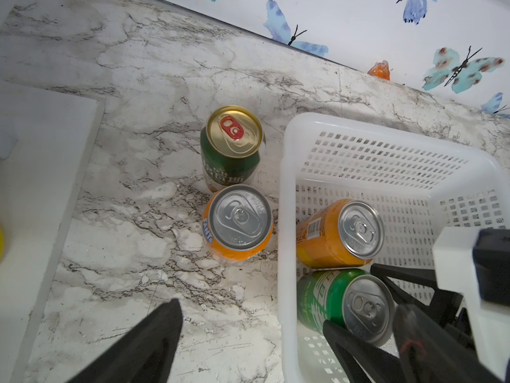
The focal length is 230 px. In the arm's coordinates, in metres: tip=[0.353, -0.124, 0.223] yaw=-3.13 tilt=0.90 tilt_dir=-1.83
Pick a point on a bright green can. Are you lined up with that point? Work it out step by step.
Bright green can: at (346, 296)
Where the gripper would land if lowered straight down: (232, 296)
Gap right in the picture ~ 0.083 m
Gap up in the picture ~ 0.002 m
Picture right, in the arm's axes = (cos(yaw), sin(yaw)) = (cos(-3.13), sin(-3.13)) = (-1.000, -0.012)
Picture up, in the arm's axes = (-sin(yaw), cos(yaw)) = (0.012, -1.000)
Move = gap right * picture right + gap up * picture up = 0.083 * (-1.000, -0.012) + 0.002 * (0.012, -1.000) = (-0.083, -0.003) m
Target = tip + move = (0.353, -0.124) + (-0.083, -0.003) = (0.270, -0.127) m
Length of the move = sqrt((-0.083)**2 + (-0.003)**2) = 0.083 m
Lined up (within 0.02 m)? 0.083 >= 0.02, so no
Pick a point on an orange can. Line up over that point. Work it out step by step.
Orange can: at (339, 239)
Where the gripper would land if lowered straight down: (232, 296)
Gap right in the picture ~ 0.081 m
Gap up in the picture ~ 0.047 m
Picture right, in the arm's axes = (cos(yaw), sin(yaw)) = (cos(-3.13), sin(-3.13)) = (-1.000, -0.012)
Picture up, in the arm's axes = (-sin(yaw), cos(yaw)) = (0.012, -1.000)
Move = gap right * picture right + gap up * picture up = 0.081 * (-1.000, -0.012) + 0.047 * (0.012, -1.000) = (-0.080, -0.048) m
Target = tip + move = (0.353, -0.124) + (-0.080, -0.048) = (0.273, -0.172) m
Length of the move = sqrt((-0.080)**2 + (-0.048)**2) = 0.093 m
Lined up before the move (within 0.02 m)? 0.093 >= 0.02, so no
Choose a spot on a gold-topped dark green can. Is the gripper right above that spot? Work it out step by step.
Gold-topped dark green can: at (232, 139)
Where the gripper would land if lowered straight down: (232, 296)
Gap right in the picture ~ -0.024 m
Gap up in the picture ~ 0.129 m
Picture right, in the arm's axes = (cos(yaw), sin(yaw)) = (cos(-3.13), sin(-3.13)) = (-1.000, -0.012)
Picture up, in the arm's axes = (-sin(yaw), cos(yaw)) = (0.012, -1.000)
Move = gap right * picture right + gap up * picture up = -0.024 * (-1.000, -0.012) + 0.129 * (0.012, -1.000) = (0.026, -0.129) m
Target = tip + move = (0.353, -0.124) + (0.026, -0.129) = (0.379, -0.253) m
Length of the move = sqrt(0.026**2 + (-0.129)**2) = 0.132 m
Lined up (within 0.02 m)? 0.132 >= 0.02, so no
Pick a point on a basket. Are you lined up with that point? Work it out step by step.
Basket: at (433, 183)
Where the gripper would land if lowered straight down: (232, 296)
Gap right in the picture ~ 0.317 m
Gap up in the picture ~ 0.158 m
Picture right, in the arm's axes = (cos(yaw), sin(yaw)) = (cos(-3.13), sin(-3.13)) = (-1.000, -0.012)
Picture up, in the arm's axes = (-sin(yaw), cos(yaw)) = (0.012, -1.000)
Move = gap right * picture right + gap up * picture up = 0.317 * (-1.000, -0.012) + 0.158 * (0.012, -1.000) = (-0.315, -0.162) m
Target = tip + move = (0.353, -0.124) + (-0.315, -0.162) = (0.038, -0.286) m
Length of the move = sqrt((-0.315)**2 + (-0.162)**2) = 0.354 m
Lined up (within 0.02 m)? 0.354 >= 0.02, so no
